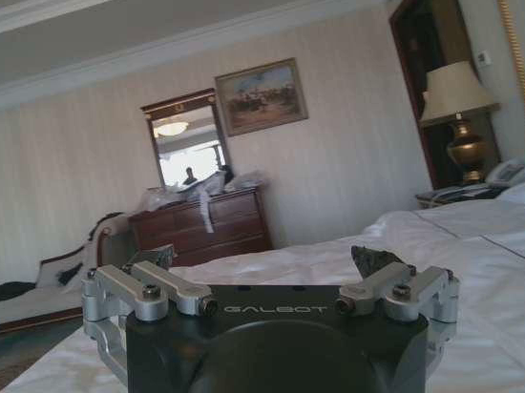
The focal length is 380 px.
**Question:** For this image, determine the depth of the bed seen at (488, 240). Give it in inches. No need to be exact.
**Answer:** 35in

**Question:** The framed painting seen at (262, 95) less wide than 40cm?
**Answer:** no

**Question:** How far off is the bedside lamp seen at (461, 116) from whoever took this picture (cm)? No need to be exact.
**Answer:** 220cm

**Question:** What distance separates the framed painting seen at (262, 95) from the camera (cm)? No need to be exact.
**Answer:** 367cm

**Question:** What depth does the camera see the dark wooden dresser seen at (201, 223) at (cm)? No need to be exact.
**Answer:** 322cm

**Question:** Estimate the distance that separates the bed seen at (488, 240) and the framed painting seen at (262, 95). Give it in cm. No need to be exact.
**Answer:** 295cm

